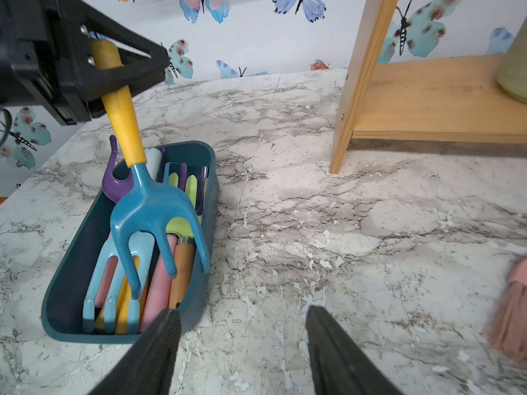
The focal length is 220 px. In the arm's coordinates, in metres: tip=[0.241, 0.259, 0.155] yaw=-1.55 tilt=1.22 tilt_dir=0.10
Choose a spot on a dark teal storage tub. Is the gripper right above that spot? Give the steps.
Dark teal storage tub: at (62, 305)
Spot straight below the gripper: (272, 372)
Offset right in the picture ≈ -0.203 m
Offset up in the picture ≈ 0.047 m
Picture right, in the arm's axes = (cos(yaw), sin(yaw)) = (cos(-1.55), sin(-1.55)) = (0.021, -1.000)
Picture up, in the arm's axes = (-sin(yaw), cos(yaw)) = (1.000, 0.021)
Move = offset right × picture right + offset up × picture up = -0.203 × (0.021, -1.000) + 0.047 × (1.000, 0.021) = (0.043, 0.204) m
New position = tip + move = (0.241, 0.259) + (0.043, 0.204) = (0.284, 0.463) m
Length of the move = √(0.043² + 0.204²) = 0.208 m
Lined up (within 0.02 m)? 0.208 ≥ 0.02, so no
